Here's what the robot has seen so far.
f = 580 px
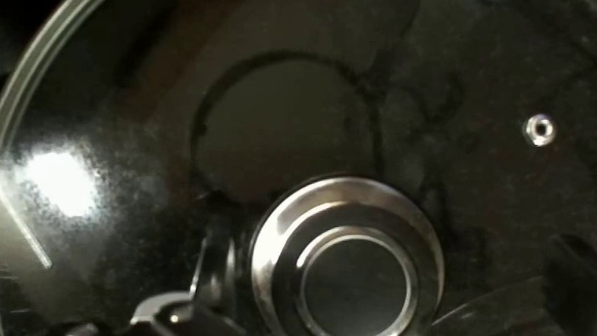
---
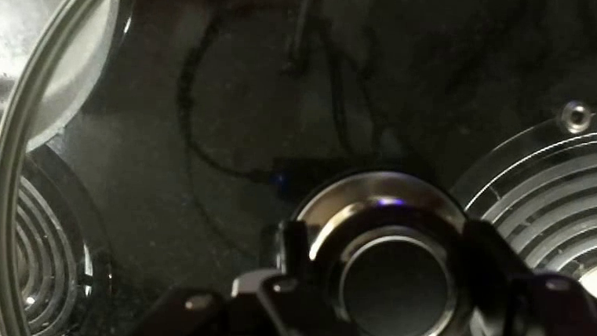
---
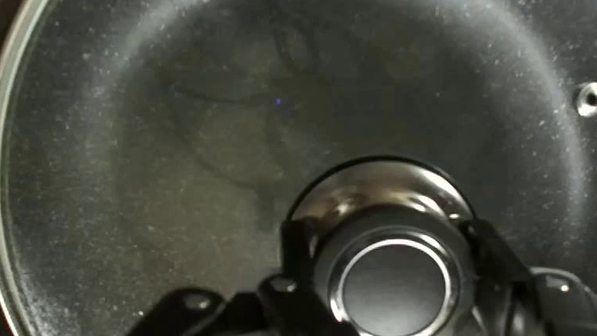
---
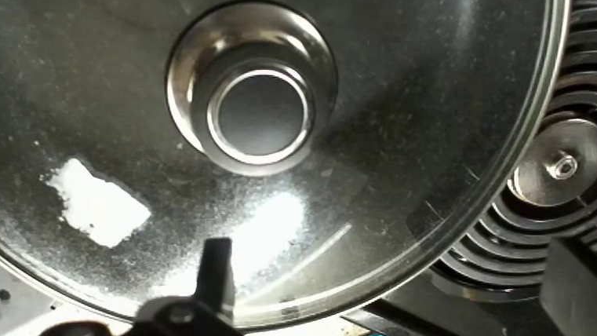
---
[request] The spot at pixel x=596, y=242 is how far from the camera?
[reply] 0.392m
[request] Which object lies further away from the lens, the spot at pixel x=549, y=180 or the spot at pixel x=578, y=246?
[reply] the spot at pixel x=549, y=180
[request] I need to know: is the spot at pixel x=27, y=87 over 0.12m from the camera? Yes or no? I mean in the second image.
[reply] yes
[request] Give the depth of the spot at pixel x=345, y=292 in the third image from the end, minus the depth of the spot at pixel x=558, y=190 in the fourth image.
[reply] -0.208m
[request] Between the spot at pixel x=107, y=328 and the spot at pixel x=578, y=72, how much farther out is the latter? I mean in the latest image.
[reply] 0.225m
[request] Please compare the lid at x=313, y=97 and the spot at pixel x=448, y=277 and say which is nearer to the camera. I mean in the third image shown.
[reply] the spot at pixel x=448, y=277
